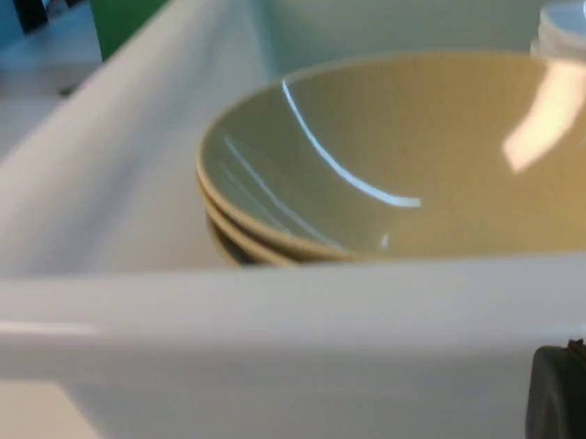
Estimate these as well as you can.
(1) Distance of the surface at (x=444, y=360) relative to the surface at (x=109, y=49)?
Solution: Roughly 62 centimeters in a straight line.
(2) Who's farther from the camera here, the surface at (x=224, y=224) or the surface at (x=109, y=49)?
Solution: Probably the surface at (x=109, y=49).
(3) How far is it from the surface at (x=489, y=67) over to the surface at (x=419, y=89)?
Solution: They're about 4 centimeters apart.
